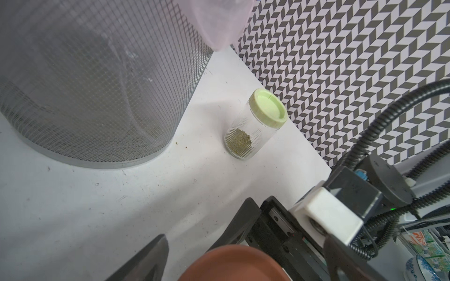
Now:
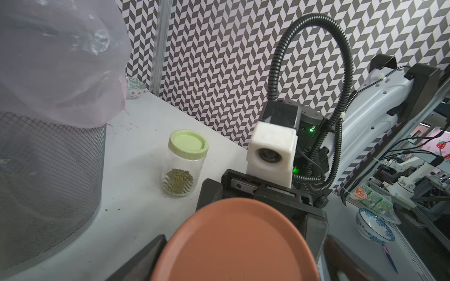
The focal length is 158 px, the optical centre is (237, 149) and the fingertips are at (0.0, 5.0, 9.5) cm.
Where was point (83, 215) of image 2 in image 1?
[163, 140]
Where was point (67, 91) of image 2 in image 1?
out of view
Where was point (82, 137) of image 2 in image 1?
[195, 57]
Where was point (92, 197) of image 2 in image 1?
[174, 127]
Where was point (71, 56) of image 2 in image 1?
out of view
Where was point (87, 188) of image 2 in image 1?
[176, 116]
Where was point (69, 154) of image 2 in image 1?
[179, 73]
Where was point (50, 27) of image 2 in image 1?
out of view
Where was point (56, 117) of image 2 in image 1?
[198, 17]
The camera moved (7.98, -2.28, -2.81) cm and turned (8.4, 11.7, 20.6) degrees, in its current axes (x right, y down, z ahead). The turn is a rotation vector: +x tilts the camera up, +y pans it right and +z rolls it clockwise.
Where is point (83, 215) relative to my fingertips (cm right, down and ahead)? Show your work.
Same point in image 1: (163, 140)
Lens distortion: small
Corrected for the turn = (163, 140) rotated by (-8.4, -11.7, -20.6) degrees = (124, 200)
Disparity in x = 124 - 83 = 41 px
Pixels from centre = 124 - 237 = -113 px
Depth = (focal length * move right - pixels from centre * move ahead) / disparity = (158 * 7.98 - (-113) * (-2.81)) / 41 = (1260.84 - 317.53) / 41 = 943.31 / 41 = 23.0 cm
Right of the camera ≈ -22.7 cm
Down from the camera ≈ 9.0 cm
From the fingertips = (right, down, depth) - fingertips = (-22.7, 9.0, 23.0) - (0.0, 5.0, 9.5) = (-22.7, 4.0, 13.5) cm
If I closed now, would that point be between the fingertips? no
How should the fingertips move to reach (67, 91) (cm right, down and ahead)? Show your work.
Same point in image 1: out of view, so can't triangulate
Depth ≈ 12.0 cm
Right of the camera ≈ -13.0 cm
Down from the camera ≈ -4.2 cm
From the fingertips = (right, down, depth) - fingertips = (-13.0, -4.2, 12.0) - (0.0, 5.0, 9.5) = (-13.0, -9.2, 2.5) cm
If I closed now, would that point be between the fingertips? no
